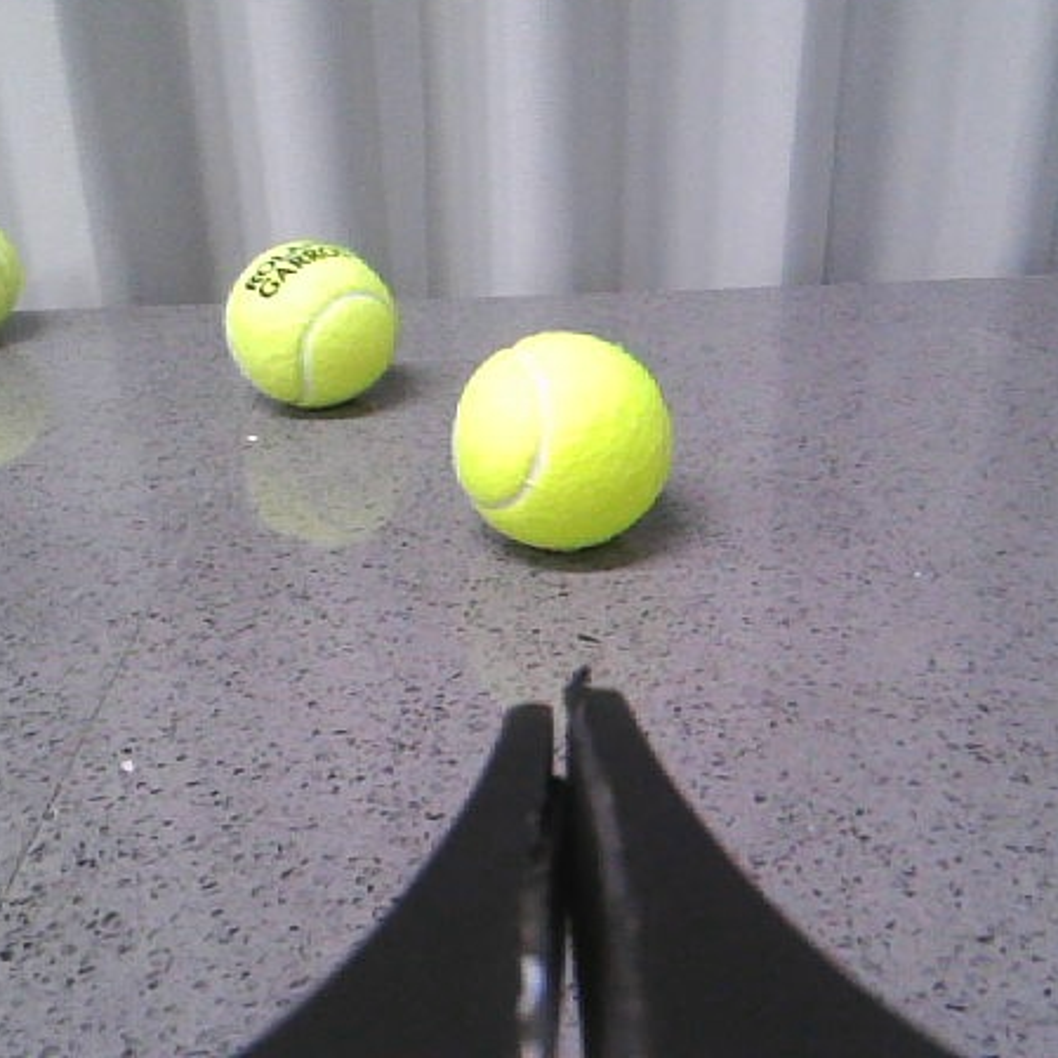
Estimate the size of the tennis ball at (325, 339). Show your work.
Actual size ≈ 6.4 cm
Edges: (249, 263), (371, 385)
Apparent size = √((371 − 249)² + (385 − 263)²) = 173 px
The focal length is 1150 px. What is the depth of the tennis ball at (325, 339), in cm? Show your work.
Depth = focal length × actual size ÷ apparent size = 1150 × 6.4 ÷ 173 = 42.5 cm
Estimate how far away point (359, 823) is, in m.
0.233
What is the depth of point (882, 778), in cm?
24.4
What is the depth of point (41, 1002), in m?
0.195
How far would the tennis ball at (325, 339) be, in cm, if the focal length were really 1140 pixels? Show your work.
Depth = focal length × actual size ÷ apparent size = 1140 × 6.4 ÷ 173 = 42.2 cm
